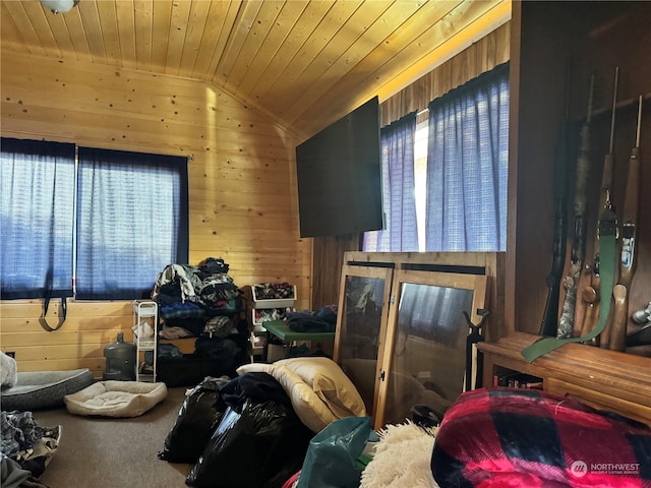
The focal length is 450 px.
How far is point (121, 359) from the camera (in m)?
3.674
